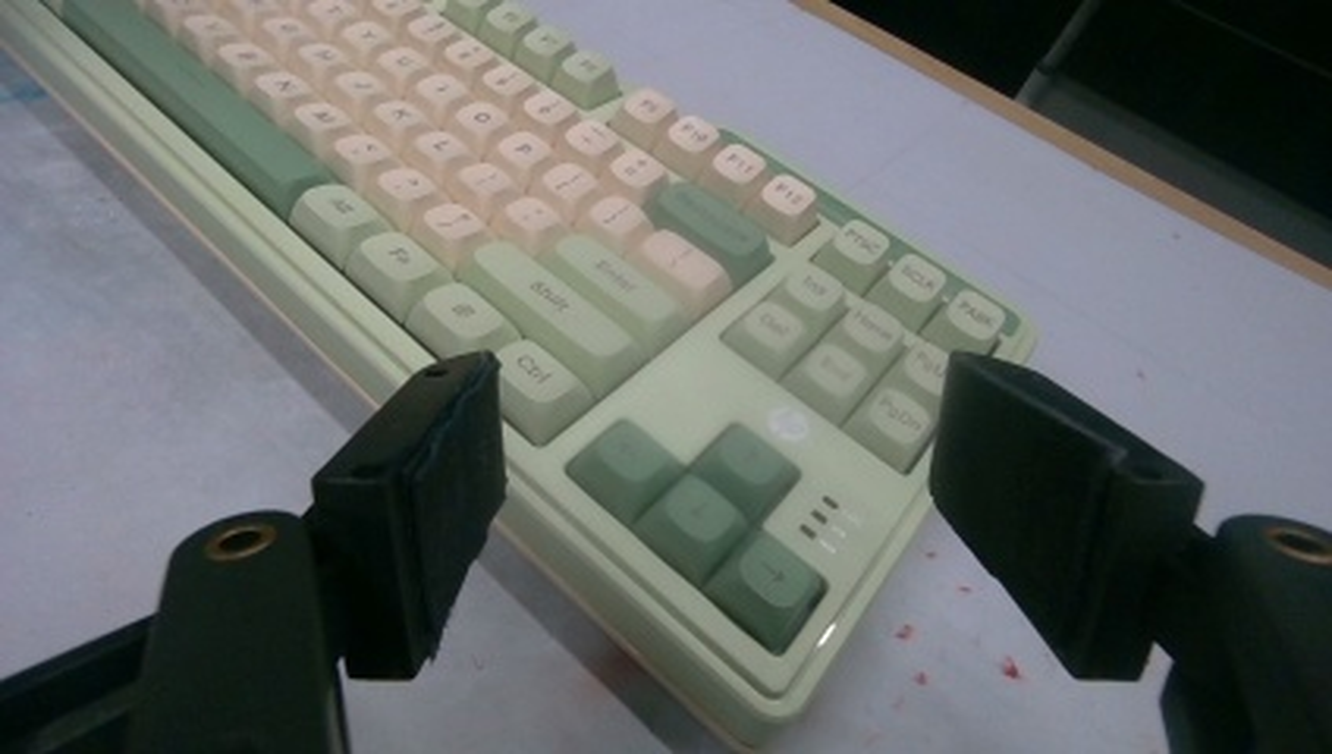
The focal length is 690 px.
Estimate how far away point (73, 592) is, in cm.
12.9
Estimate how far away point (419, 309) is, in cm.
15.9
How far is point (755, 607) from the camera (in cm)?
13.1
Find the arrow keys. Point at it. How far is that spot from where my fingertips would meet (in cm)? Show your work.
Where the fingertips would meet: at (718, 416), depth ≈ 11.2 cm
Arrow keys: at (702, 510), depth ≈ 13.9 cm
Ahead = object depth − fingertip depth = 13.9 − 11.2 = 2.7 cm
Right of the fingertips ≈ -0.1 cm
Down from the fingertips ≈ 2.1 cm
Total distance = √(ahead² + right² + down²) = √(2.7² + (-0.1)² + 2.1²) = 3.4 cm
